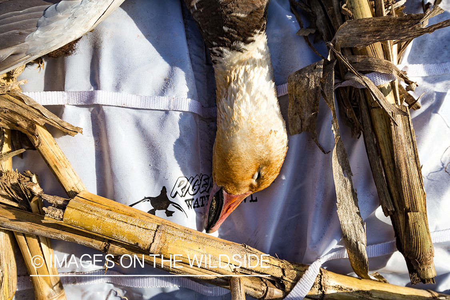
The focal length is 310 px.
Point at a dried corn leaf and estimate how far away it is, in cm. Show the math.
Pixel: (345, 189)
Endpoints: (324, 66), (362, 277)
Apparent span = √((362 - 324)² + (277 - 66)²) = 214 px
Actual span ≈ 20.0 cm
Distance from the camera = focal length · actual span / apparent span = 310 · 20.0 / 214 = 29.0 cm
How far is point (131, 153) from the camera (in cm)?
31.6
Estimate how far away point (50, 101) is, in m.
0.306
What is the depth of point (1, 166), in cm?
29.8
